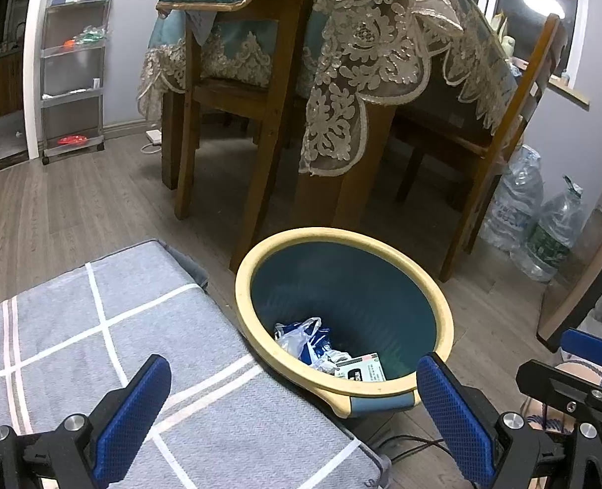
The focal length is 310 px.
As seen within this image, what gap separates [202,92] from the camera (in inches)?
25.56

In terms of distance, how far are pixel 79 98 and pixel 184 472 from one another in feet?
5.186

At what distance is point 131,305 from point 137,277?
1.84 inches

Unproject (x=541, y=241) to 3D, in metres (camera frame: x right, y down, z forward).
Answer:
(1.056, -0.043, 1.042)

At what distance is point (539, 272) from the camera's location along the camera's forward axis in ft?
3.457

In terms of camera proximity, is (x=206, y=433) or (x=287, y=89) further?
(x=287, y=89)

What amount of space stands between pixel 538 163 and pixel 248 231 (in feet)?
4.129

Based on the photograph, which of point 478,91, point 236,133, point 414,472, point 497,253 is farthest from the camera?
point 236,133

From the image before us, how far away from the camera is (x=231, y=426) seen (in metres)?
0.220

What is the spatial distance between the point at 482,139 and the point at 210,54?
0.791 metres

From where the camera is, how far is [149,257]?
1.210ft

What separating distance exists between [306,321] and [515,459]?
0.456 meters

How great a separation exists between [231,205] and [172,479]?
2.973ft

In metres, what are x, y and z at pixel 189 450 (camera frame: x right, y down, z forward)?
(-0.090, 0.163, 0.193)

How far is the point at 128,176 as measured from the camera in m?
1.058

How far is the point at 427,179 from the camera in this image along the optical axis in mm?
1633

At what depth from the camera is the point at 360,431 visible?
444 millimetres

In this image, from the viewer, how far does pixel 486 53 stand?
0.583m

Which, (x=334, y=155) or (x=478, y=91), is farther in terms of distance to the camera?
(x=478, y=91)

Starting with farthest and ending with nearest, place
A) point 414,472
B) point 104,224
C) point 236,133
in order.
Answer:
point 236,133, point 104,224, point 414,472

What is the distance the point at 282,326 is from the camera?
48.4cm

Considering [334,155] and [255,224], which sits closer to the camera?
[334,155]

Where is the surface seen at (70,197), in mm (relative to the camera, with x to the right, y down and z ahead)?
(-832, -197, 878)
